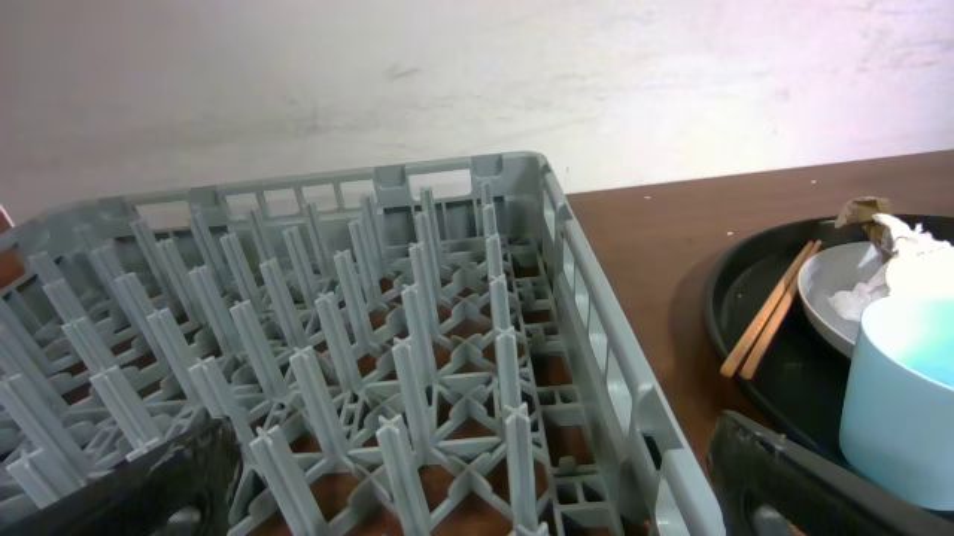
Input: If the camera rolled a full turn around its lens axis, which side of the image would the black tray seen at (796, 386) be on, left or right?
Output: right
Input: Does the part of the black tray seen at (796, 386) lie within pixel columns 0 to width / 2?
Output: no
